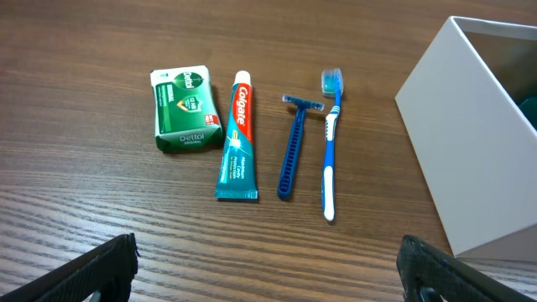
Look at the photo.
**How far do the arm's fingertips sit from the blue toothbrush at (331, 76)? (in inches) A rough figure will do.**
~11 inches

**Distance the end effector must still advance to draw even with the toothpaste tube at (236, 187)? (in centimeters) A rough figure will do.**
~12 centimeters

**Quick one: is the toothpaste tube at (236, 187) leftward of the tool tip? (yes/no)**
yes

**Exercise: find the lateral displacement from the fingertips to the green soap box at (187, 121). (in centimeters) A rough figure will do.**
left: 7 centimeters

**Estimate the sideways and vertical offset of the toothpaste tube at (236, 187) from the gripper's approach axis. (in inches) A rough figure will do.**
left: 1 inch, then down: 2 inches

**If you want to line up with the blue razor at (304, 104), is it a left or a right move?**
right

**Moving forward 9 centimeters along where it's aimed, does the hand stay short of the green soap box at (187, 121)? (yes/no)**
yes

